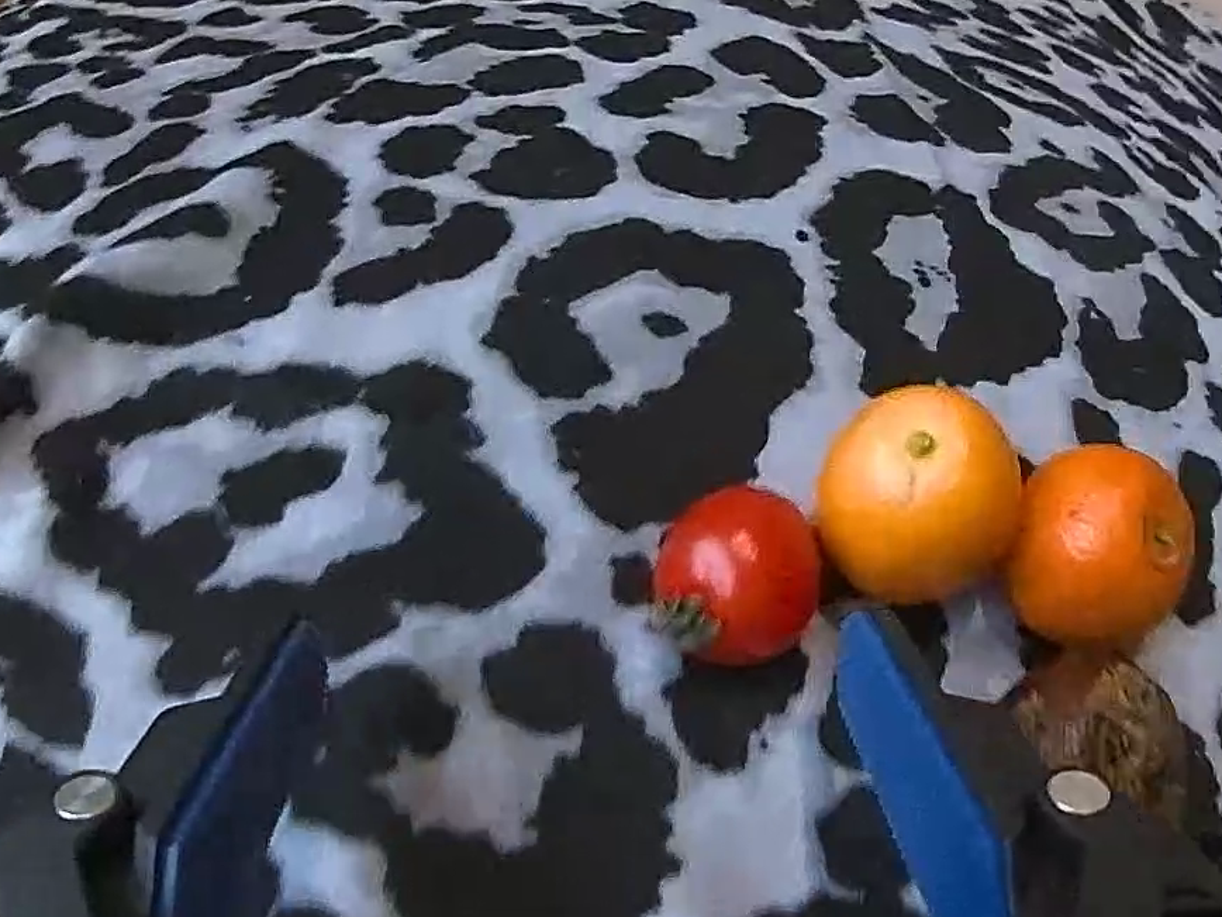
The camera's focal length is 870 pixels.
Question: Which is further into the scene, the small red tomato-like fruit at (735, 569) or the leopard-print cloth at (306, 337)?
Answer: The leopard-print cloth.

Question: I'd like the distance from the camera to the dark wrinkled fruit at (1107, 714). [inches]
Answer: Approx. 4.5 inches.

Question: Width of the small red tomato-like fruit at (735, 569) please. [inches]
Answer: Approx. 1.1 inches.

